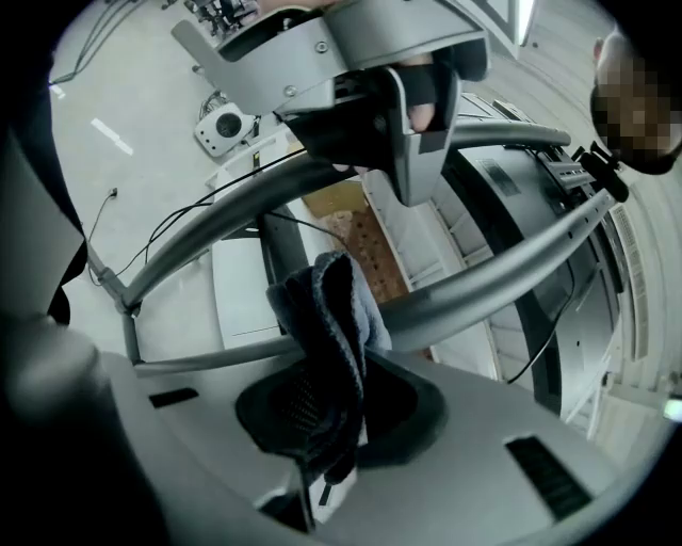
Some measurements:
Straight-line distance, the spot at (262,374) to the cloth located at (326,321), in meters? Somewhere around 0.039 m.
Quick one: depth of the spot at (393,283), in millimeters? Looks like 1146 mm.
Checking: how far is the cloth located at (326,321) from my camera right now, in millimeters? Roughly 73 mm from the viewpoint.
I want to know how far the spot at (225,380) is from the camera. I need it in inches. It's 1.9 in away.
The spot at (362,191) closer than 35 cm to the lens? No.
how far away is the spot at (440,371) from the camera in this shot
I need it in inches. Maybe 2.4 in.
